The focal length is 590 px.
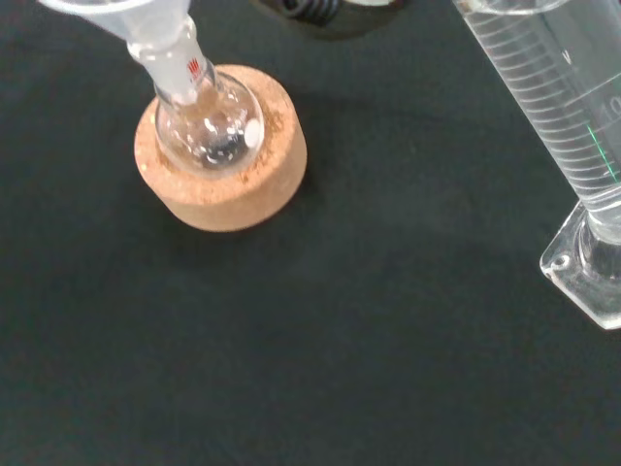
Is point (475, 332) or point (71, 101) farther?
point (71, 101)

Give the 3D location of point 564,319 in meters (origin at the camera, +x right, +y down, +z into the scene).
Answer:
(0.104, 0.036, 0.248)

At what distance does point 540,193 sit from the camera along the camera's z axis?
27.2 cm

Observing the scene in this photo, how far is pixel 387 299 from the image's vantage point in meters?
0.264

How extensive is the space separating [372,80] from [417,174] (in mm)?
63

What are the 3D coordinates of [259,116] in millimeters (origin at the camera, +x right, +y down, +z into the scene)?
(-25, -55, 275)

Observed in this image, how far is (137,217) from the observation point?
0.995 ft

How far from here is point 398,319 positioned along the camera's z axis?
0.259m

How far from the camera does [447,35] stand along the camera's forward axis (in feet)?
1.046

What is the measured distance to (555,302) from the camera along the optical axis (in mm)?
251

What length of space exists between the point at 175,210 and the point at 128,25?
105 mm

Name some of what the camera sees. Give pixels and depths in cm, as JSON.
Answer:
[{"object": "flask", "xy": [209, 125], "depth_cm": 25.8}]

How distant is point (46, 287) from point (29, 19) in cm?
19.0

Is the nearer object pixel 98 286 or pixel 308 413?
pixel 308 413

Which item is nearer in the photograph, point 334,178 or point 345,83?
point 334,178

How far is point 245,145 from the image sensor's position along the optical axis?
0.881ft

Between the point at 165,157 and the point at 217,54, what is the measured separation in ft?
0.313

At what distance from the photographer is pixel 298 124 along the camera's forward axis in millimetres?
284
